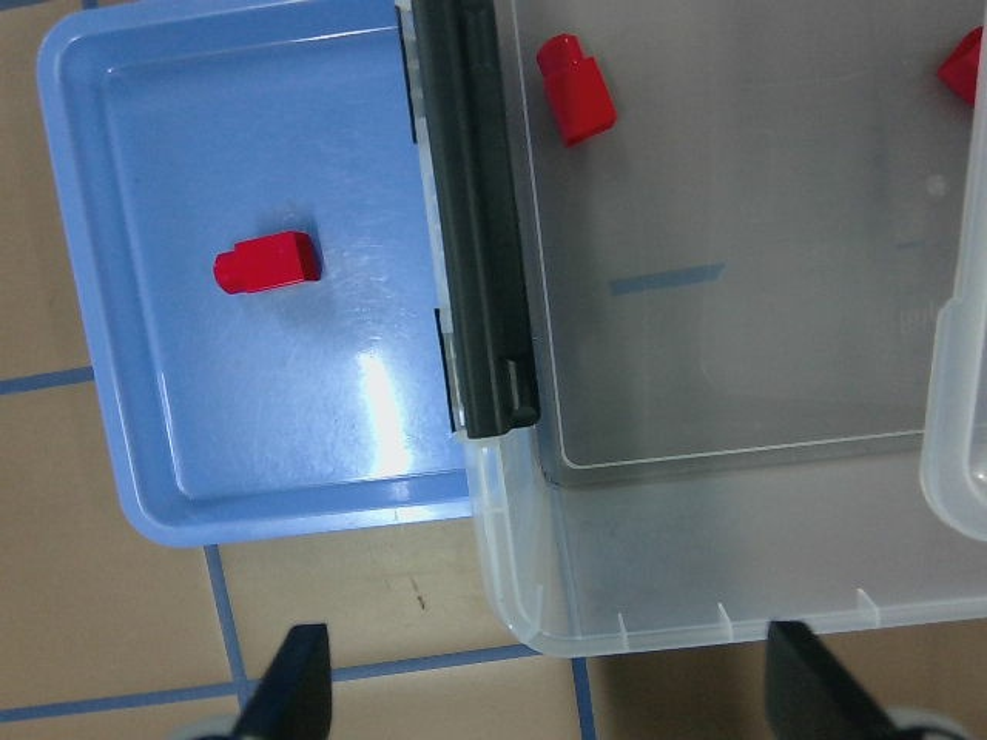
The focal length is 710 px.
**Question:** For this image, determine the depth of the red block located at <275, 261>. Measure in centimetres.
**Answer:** 43.5

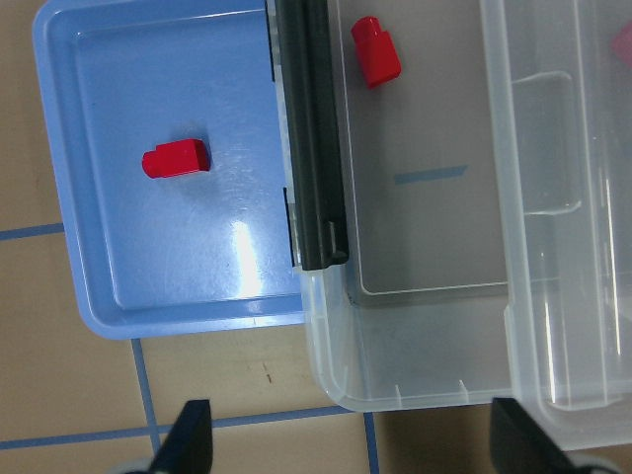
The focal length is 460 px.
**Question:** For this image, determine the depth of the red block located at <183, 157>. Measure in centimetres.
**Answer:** 43.6

